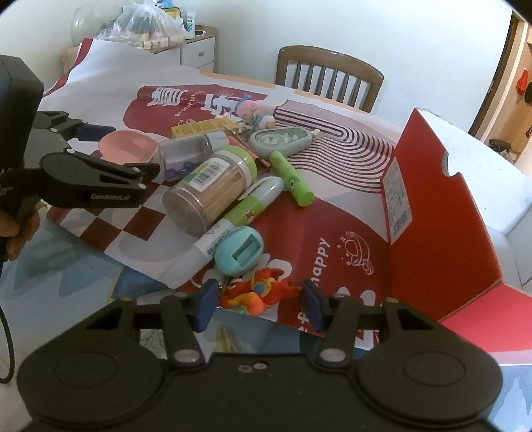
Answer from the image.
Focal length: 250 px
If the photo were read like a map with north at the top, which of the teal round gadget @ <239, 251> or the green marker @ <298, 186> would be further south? The teal round gadget
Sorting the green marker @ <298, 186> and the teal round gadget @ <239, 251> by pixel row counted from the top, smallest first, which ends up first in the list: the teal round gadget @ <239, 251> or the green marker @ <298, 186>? The green marker
